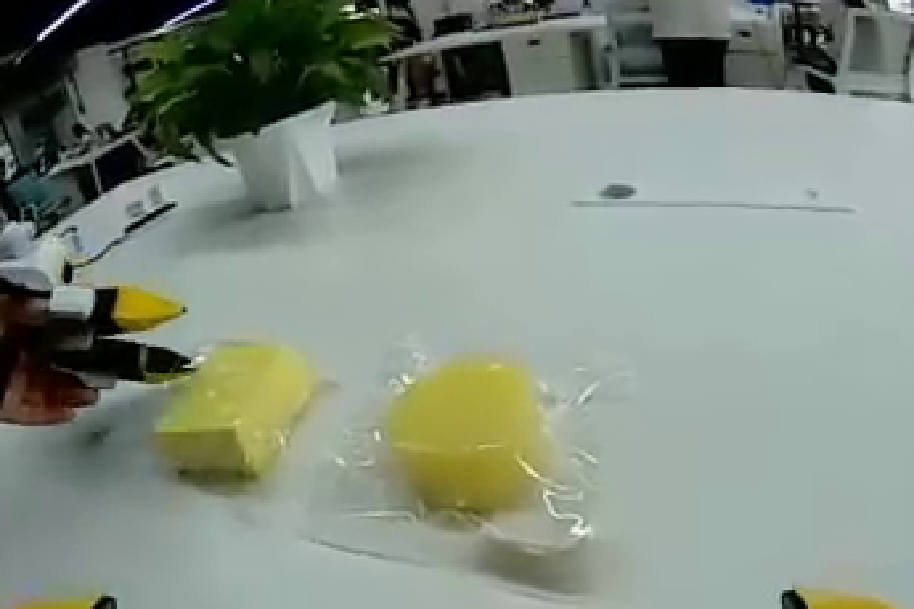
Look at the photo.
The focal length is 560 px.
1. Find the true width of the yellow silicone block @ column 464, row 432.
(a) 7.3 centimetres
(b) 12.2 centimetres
(a)
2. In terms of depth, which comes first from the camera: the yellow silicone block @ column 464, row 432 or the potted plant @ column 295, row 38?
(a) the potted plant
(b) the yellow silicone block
(b)
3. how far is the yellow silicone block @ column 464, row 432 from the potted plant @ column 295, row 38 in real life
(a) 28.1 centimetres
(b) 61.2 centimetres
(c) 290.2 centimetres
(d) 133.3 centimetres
(b)
